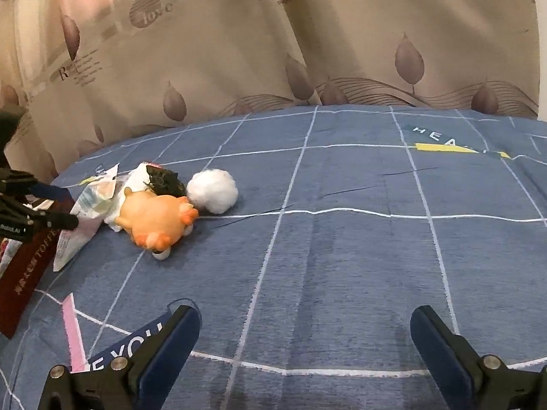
As seen in the photo, which lies farther from the camera: the orange toy or the white pompom at pixel (212, 190)? Probably the white pompom.
Grasp planning: width of the white pompom at pixel (212, 190)? Measure in m. That'd be about 0.042 m.
